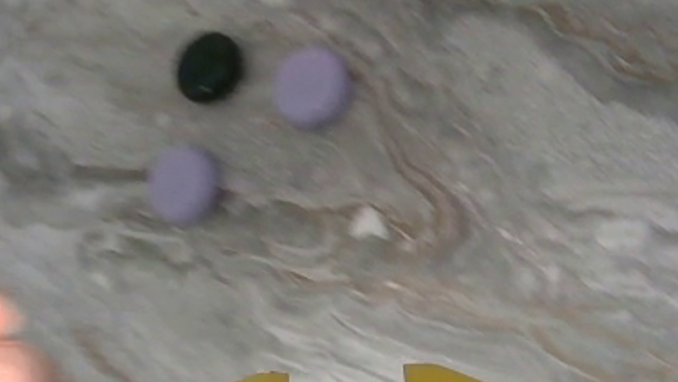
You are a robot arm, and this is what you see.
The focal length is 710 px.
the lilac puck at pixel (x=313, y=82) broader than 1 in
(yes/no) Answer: yes
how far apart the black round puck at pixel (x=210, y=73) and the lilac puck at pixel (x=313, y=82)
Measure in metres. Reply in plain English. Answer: The black round puck at pixel (x=210, y=73) and the lilac puck at pixel (x=313, y=82) sit about 0.080 m from each other.
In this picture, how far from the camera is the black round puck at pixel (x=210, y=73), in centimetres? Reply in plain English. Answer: Looking through the camera, the black round puck at pixel (x=210, y=73) is about 45.9 cm away.
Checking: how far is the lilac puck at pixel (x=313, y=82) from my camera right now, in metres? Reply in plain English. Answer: The depth of the lilac puck at pixel (x=313, y=82) is 0.420 m.
